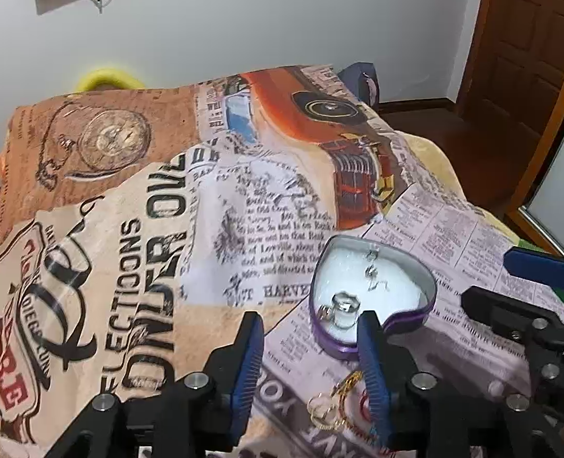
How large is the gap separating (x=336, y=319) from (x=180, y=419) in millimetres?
171

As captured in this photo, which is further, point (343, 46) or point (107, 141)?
point (343, 46)

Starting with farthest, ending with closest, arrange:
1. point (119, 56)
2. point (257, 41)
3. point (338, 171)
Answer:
1. point (257, 41)
2. point (119, 56)
3. point (338, 171)

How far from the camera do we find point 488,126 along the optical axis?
1646mm

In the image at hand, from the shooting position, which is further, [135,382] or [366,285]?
[366,285]

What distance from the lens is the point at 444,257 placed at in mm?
277

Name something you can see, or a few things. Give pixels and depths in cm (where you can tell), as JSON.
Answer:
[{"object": "wooden door", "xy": [545, 11]}, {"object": "chain", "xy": [329, 406]}, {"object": "purple heart-shaped tin", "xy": [414, 316], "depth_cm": 21.3}, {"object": "printed bedspread", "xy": [154, 243], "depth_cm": 27.9}]

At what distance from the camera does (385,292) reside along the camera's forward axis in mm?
234

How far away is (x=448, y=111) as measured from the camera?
1913mm

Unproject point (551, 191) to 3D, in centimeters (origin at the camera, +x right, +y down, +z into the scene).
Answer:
(101.6, -15.8, 88.8)

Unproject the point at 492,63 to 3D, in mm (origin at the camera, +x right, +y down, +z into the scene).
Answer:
(1242, -1030, 1434)

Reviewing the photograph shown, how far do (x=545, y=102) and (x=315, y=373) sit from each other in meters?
1.89

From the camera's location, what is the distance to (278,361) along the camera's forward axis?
22.1cm

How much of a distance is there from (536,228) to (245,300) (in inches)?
49.78

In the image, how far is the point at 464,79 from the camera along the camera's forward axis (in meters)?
1.69

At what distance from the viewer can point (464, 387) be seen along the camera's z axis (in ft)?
0.59

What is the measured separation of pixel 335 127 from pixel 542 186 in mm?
970

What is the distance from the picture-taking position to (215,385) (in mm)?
77
